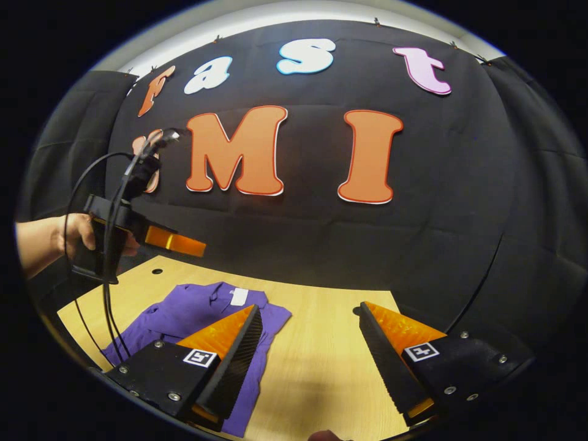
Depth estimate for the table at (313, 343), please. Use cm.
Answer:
approximately 42.1 centimetres
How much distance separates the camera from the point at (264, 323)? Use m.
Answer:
approximately 0.493 metres
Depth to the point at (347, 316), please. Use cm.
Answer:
approximately 53.9 centimetres
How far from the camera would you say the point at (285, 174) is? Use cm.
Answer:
approximately 55.2 centimetres
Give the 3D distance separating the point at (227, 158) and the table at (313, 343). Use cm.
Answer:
approximately 65.0 centimetres
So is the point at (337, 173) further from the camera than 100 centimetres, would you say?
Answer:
nope
